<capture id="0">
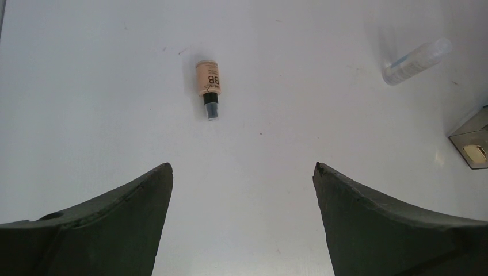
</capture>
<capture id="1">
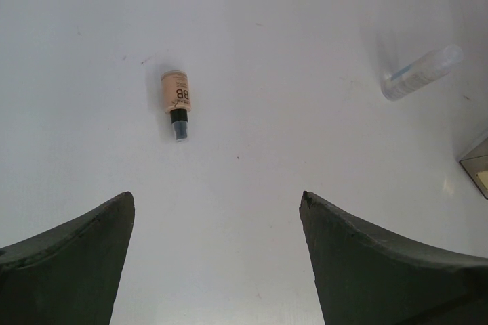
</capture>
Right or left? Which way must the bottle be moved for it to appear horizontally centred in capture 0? left
